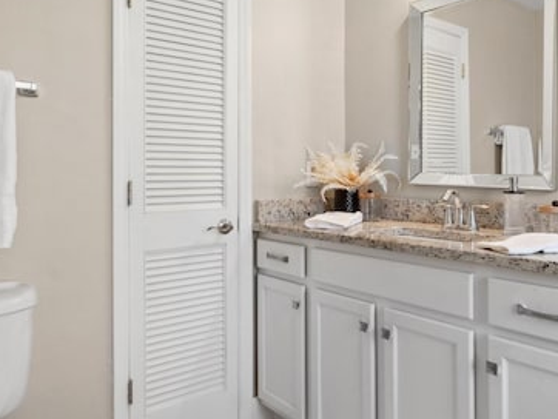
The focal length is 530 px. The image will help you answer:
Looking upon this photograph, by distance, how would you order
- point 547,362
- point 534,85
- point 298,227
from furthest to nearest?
point 298,227
point 534,85
point 547,362

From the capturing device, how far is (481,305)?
1.43 metres

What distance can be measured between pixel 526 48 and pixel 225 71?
122 centimetres

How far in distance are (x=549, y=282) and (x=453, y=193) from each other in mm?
855

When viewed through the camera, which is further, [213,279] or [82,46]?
[213,279]

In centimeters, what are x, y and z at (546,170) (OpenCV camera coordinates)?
(97, -14, 180)

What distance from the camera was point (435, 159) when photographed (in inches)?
88.8

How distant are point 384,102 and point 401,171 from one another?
35 centimetres

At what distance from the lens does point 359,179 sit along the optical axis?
2.41m

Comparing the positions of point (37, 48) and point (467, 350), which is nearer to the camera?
point (467, 350)

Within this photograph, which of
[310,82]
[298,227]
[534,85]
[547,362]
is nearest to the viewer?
[547,362]

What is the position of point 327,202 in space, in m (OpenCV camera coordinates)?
(0.24, -0.04, 2.51)

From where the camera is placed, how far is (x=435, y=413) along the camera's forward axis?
62.7 inches

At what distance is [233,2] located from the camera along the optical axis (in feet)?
7.42

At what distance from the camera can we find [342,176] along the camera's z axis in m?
2.41

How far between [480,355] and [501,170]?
2.71ft

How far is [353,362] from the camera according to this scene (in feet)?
6.19

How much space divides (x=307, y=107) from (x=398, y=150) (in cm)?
50

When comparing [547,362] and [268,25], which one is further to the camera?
[268,25]

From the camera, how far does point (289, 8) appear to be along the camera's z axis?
8.07ft

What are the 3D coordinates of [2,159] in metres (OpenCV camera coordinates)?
(-0.83, -0.16, 1.70)

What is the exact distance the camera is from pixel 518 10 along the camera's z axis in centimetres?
187

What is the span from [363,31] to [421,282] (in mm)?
1491
